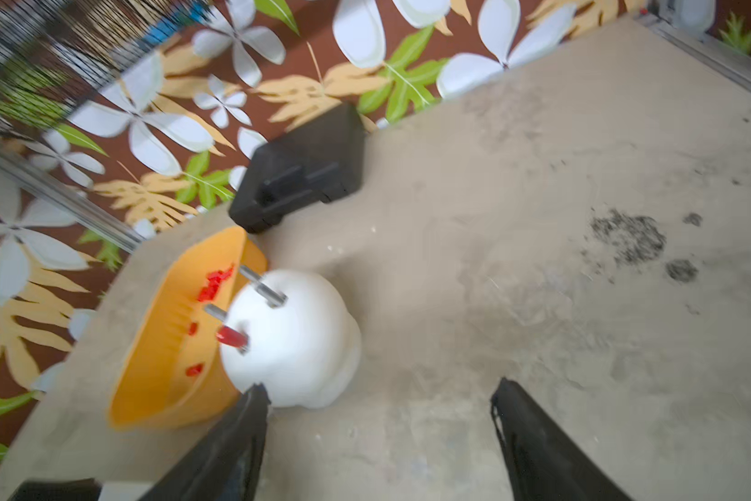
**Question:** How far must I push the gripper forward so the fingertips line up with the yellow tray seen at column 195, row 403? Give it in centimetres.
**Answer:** Still 14.7 centimetres.

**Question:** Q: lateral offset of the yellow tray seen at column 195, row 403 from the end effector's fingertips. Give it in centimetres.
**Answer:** It's 19.6 centimetres to the left.

